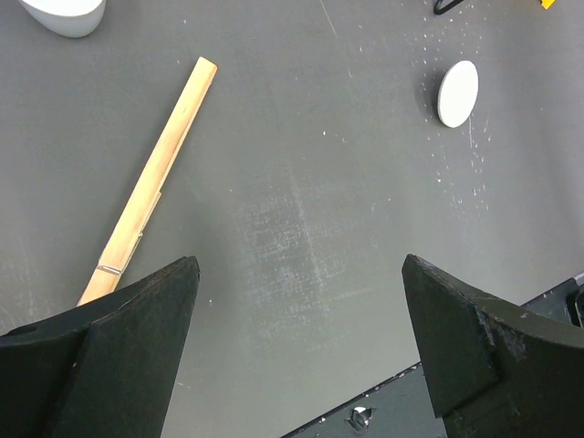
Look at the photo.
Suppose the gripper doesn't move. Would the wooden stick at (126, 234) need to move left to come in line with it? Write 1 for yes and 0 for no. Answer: 0
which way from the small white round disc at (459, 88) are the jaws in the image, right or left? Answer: left
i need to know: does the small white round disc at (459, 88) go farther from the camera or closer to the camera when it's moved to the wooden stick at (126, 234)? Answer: closer
